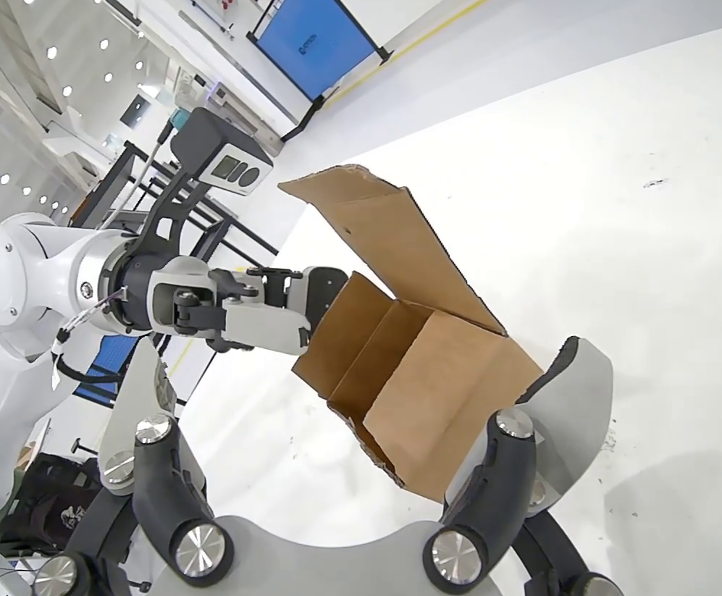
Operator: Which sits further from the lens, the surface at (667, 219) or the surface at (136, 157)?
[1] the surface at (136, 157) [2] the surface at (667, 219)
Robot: 1
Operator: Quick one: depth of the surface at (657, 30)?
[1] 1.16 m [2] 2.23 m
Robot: 1
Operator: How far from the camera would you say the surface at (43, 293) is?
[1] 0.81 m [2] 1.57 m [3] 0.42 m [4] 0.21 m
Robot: 4
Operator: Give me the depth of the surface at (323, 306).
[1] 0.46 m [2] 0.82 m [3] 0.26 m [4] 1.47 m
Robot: 3
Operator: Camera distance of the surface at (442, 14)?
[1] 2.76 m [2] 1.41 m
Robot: 1
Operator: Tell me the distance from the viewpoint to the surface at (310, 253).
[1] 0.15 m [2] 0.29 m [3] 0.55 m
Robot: 3
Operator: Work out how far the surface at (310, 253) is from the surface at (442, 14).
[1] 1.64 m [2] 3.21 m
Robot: 2
